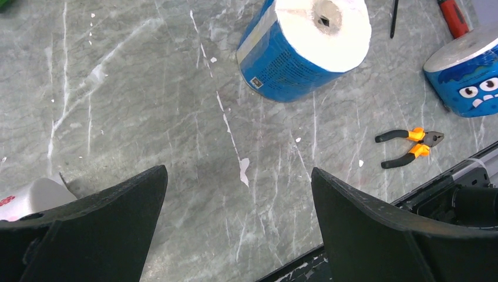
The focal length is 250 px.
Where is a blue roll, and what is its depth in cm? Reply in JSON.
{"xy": [293, 64], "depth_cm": 23.2}
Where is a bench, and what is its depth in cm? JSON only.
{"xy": [147, 117], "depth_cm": 26.1}
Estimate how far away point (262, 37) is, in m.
0.24
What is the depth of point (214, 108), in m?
0.29
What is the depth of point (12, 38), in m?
0.23
